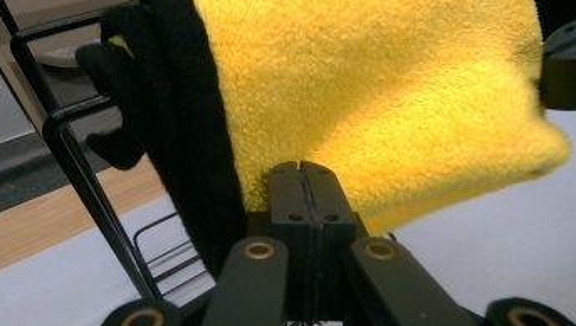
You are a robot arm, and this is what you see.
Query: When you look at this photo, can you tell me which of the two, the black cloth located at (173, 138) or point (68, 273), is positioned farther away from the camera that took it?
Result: point (68, 273)
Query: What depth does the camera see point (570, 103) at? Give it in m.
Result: about 0.132 m
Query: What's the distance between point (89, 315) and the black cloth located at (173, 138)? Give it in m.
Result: about 0.299 m
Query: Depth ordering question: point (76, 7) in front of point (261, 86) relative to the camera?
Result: no
